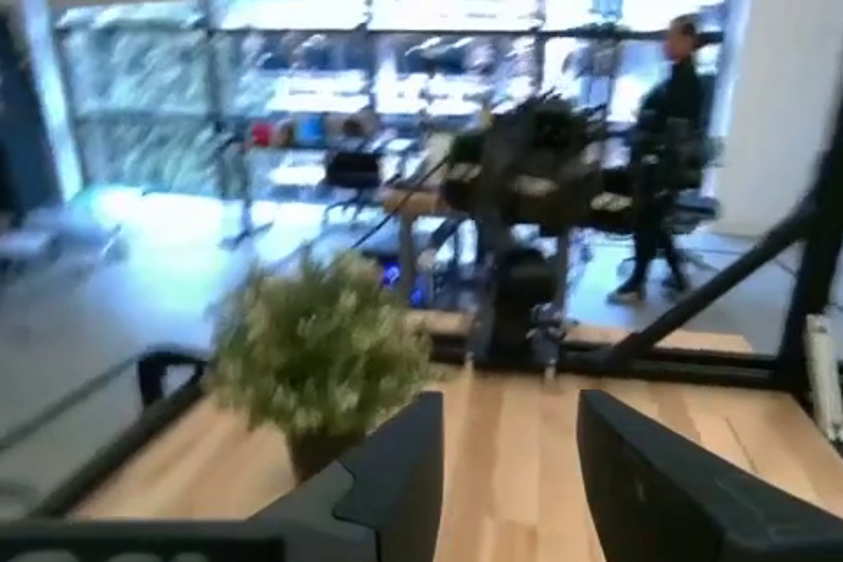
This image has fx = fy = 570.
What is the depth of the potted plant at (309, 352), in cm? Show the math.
Physical size ≈ 15.1 cm
Edge pixels: (238, 411), (386, 290)
Size in pixels = √((386 − 238)² + (411 − 290)²) = 191 px
Depth = focal length × physical size / size in pixels = 570 × 15.1 / 191 = 45.1 cm
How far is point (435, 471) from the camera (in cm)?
8.8
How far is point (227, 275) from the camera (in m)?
3.725
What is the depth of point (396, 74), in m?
4.066
